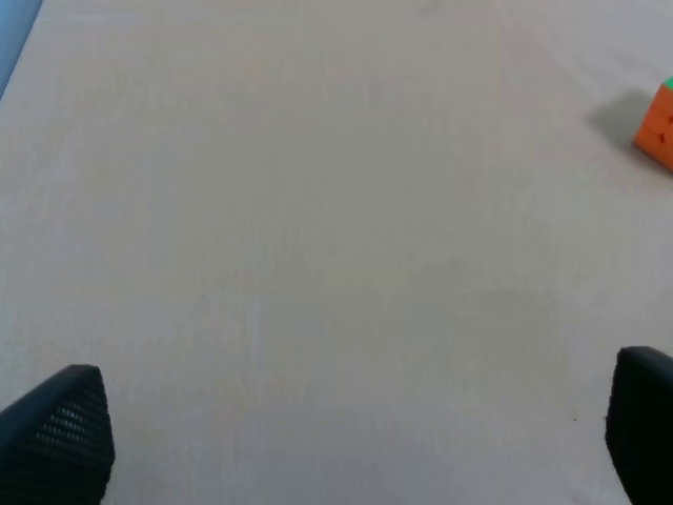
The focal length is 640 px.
Query: Range to the surface at column 7, row 404?
Result: 36.8 centimeters
Query: the surface at column 296, row 391 or the surface at column 513, row 198 nearer to camera
Result: the surface at column 296, row 391
Query: Of the surface at column 87, row 378 and the surface at column 507, row 269, which one is farther from the camera?
Result: the surface at column 507, row 269
Query: Length of the straight line joining the surface at column 296, row 391 and the surface at column 107, row 247?
Result: 16.3 centimeters
Query: how far is the surface at column 7, row 404 from the surface at column 507, row 269 in real life
Result: 31.2 centimeters
Query: What depth does the camera see the surface at column 269, row 383 at?
Result: 37.6 centimeters
Query: How far is the surface at column 107, row 247 from where the picture was taken?
Result: 42.8 centimeters
